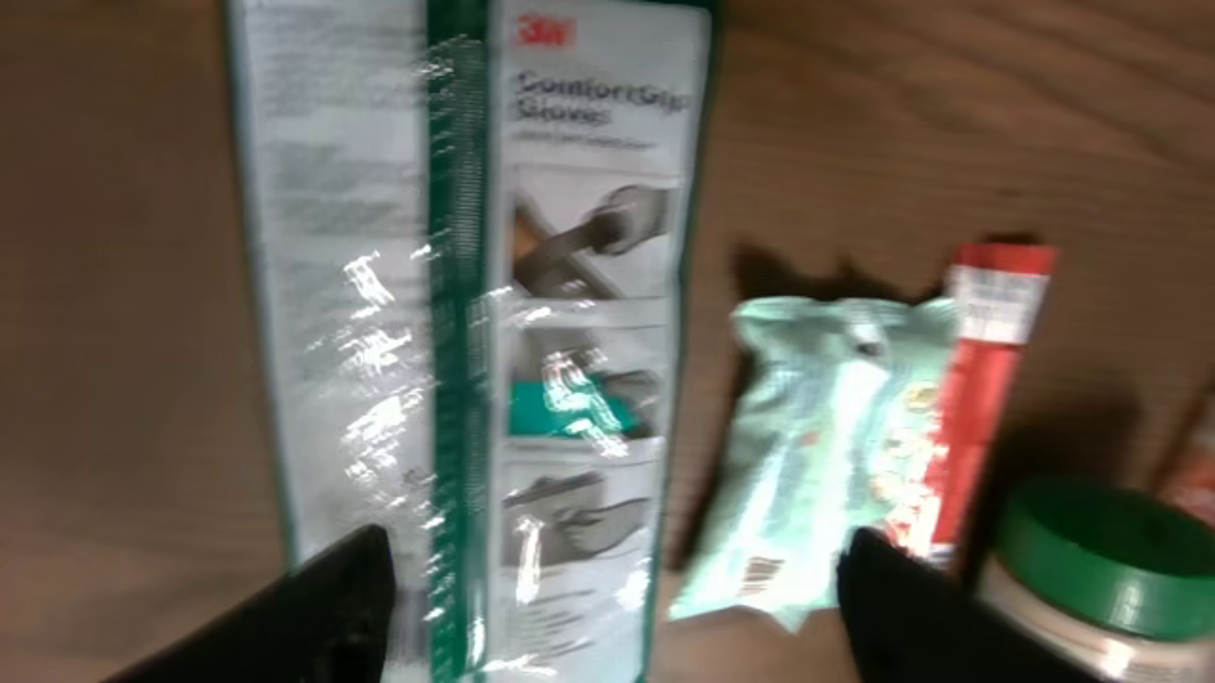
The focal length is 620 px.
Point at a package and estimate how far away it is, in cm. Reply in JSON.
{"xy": [469, 129], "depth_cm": 17.3}
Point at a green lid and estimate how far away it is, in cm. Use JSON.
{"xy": [1111, 553], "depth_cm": 19.8}
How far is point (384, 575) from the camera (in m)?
0.096
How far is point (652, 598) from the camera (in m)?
0.232
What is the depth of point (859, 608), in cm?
8.6
